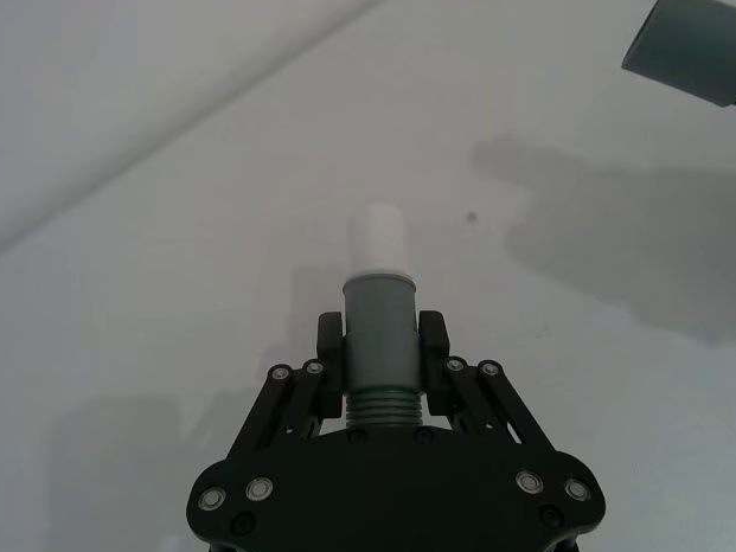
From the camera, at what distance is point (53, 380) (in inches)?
6.97

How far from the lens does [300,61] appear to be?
0.25 m

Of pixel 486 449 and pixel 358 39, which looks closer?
pixel 486 449

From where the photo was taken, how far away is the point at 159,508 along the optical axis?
0.522 ft

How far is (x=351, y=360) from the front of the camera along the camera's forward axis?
0.15m

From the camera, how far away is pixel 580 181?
21.9cm

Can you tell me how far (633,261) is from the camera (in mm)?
201

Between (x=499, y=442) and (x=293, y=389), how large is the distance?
0.200 feet

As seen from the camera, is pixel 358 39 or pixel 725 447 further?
pixel 358 39

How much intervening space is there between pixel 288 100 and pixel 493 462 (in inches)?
7.93

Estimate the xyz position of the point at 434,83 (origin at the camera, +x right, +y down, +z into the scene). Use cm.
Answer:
(3.5, -10.1, 24.5)

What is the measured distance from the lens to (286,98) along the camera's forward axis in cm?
23.9

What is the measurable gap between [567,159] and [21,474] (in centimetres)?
26.0

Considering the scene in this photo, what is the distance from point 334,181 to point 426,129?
0.05 meters

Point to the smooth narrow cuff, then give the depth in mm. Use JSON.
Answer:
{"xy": [378, 315], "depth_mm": 151}

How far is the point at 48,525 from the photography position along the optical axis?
0.16m

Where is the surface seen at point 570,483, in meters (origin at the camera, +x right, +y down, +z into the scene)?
(0.043, 0.044, 0.097)
